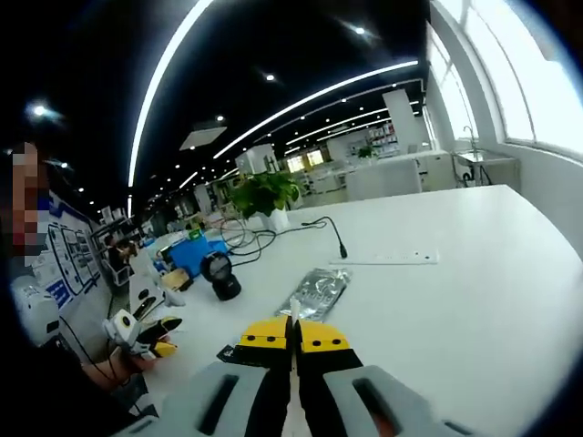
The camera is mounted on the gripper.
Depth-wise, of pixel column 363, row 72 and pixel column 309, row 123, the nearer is pixel column 363, row 72.
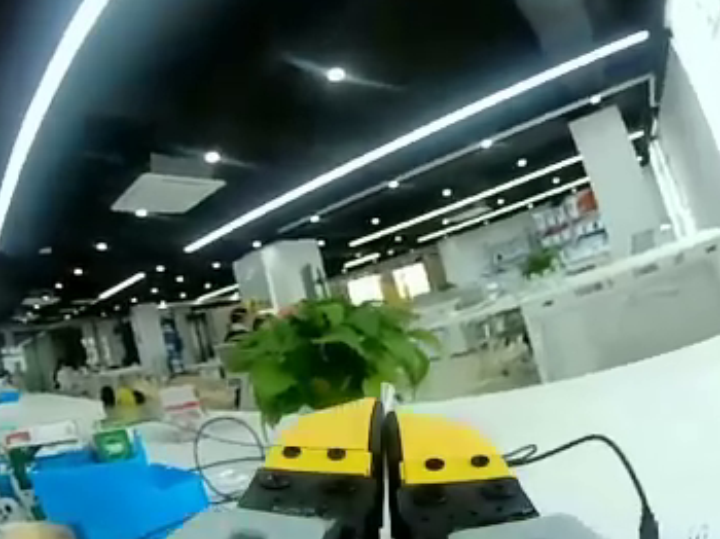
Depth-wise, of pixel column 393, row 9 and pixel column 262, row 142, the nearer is pixel column 393, row 9.
